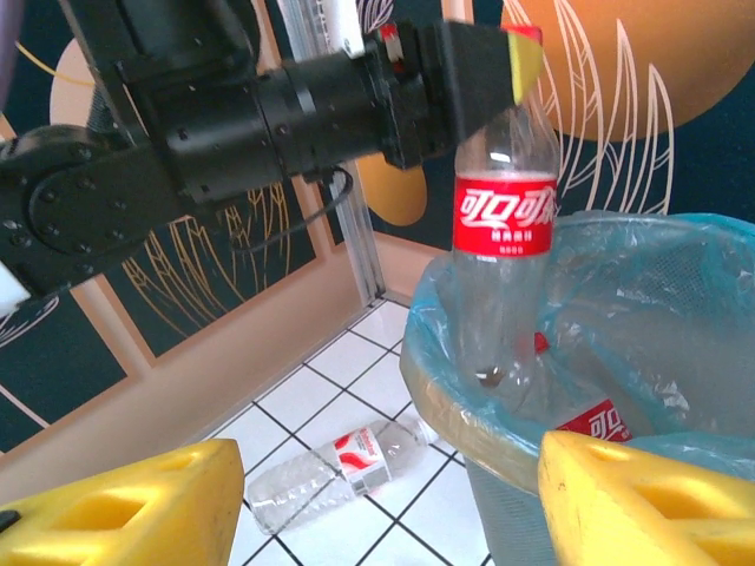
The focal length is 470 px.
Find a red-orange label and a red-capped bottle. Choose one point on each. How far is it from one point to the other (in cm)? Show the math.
Red-orange label: pixel (501, 215), depth ≈ 26.0 cm
Red-capped bottle: pixel (510, 162), depth ≈ 24.8 cm
Difference across the image ≈ 2.7 cm
Depth difference = 26.0 - 24.8 = 1.2 cm
Straight-line distance = √(difference across the image² + depth difference²) = √(2.7² + 1.2²) = 3.0 cm
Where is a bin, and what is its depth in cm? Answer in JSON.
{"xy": [649, 305], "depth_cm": 41.5}
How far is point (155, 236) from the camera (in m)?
0.63
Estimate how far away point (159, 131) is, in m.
0.20
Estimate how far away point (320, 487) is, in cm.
56.7
